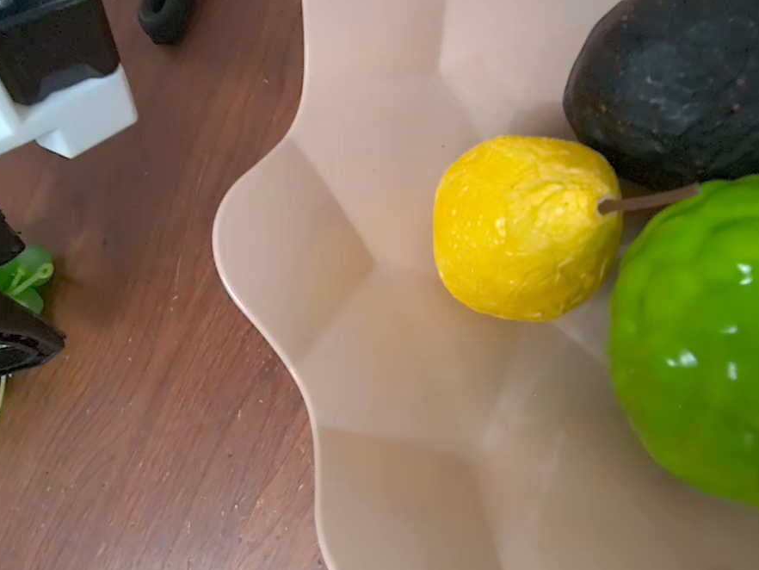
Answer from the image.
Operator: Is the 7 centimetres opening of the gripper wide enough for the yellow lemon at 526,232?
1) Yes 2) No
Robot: 1)
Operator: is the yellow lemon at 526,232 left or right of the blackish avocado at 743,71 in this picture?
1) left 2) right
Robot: 1)
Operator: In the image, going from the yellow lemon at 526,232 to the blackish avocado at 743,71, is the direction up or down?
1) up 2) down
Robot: 1)
